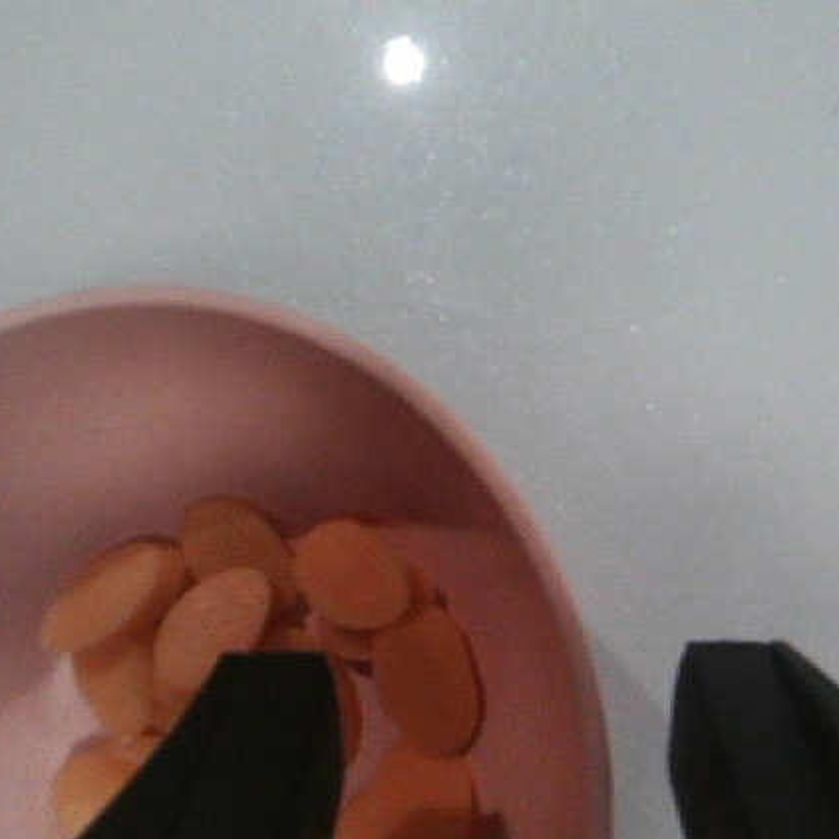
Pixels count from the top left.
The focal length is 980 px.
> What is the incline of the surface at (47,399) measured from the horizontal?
63°
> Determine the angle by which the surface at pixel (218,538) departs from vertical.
80°
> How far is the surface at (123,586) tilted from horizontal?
7°
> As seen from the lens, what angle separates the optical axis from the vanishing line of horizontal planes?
73°
